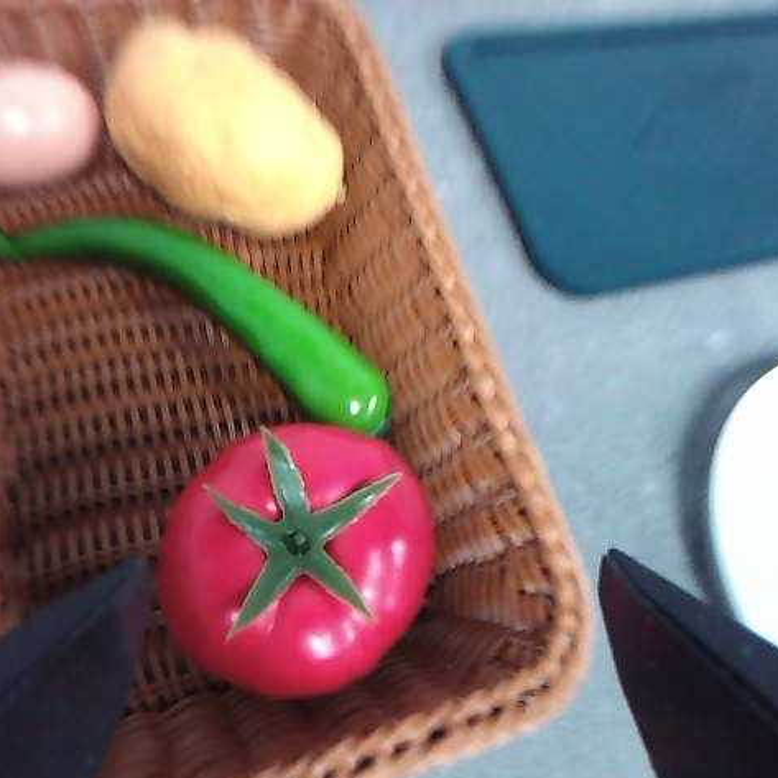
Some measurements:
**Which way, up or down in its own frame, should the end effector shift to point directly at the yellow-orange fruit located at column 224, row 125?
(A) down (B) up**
(B)

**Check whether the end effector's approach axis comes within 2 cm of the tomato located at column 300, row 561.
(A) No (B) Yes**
(A)

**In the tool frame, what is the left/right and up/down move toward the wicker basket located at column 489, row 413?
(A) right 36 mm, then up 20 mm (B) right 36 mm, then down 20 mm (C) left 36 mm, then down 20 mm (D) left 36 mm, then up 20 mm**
(B)

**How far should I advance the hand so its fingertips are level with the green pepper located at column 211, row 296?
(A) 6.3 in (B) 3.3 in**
(A)

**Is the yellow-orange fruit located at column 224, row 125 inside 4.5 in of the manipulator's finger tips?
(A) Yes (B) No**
(B)

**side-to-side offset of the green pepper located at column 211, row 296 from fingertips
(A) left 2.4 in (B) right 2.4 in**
(A)

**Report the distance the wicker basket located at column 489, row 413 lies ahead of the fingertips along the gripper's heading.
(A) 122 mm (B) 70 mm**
(A)

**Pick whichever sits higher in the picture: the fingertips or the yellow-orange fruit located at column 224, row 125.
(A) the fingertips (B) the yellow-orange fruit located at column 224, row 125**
(B)

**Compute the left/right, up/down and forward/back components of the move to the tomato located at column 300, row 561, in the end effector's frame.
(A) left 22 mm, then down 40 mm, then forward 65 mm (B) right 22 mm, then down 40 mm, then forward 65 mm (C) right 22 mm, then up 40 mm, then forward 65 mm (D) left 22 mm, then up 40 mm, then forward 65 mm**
(A)

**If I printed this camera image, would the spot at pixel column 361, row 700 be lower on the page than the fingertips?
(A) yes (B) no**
(A)

